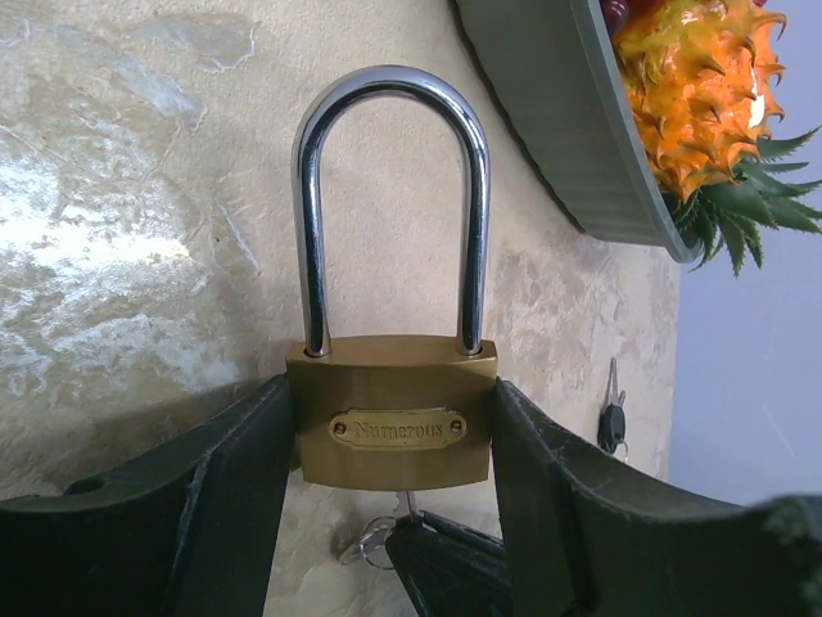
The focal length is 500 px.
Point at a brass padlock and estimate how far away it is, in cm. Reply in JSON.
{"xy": [392, 408], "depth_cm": 13.6}
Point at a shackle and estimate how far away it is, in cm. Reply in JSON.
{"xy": [406, 82], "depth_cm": 10.2}
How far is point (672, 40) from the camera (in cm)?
20.2
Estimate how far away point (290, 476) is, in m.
0.155
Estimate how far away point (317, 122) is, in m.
0.107
